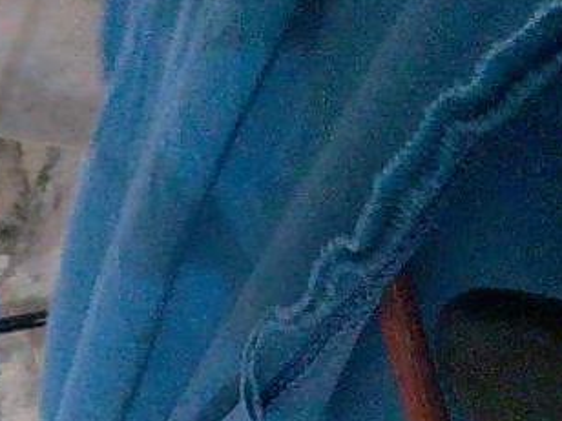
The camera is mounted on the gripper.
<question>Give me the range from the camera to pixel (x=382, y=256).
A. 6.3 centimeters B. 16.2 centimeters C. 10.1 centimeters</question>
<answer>C.</answer>
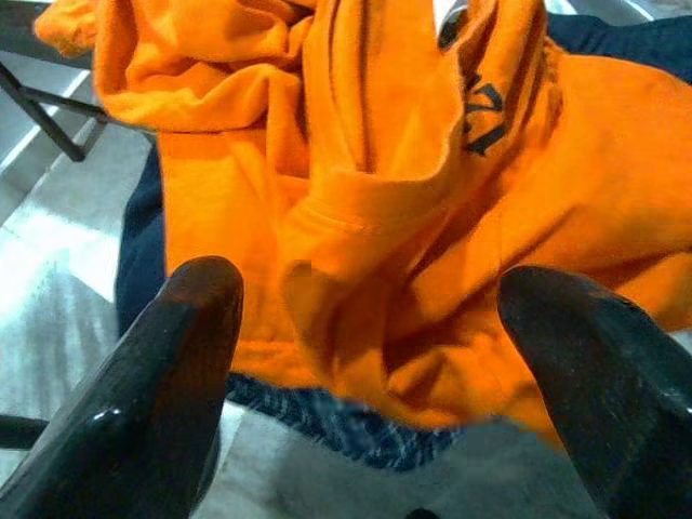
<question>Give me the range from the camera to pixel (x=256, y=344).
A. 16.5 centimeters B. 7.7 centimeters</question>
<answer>A.</answer>
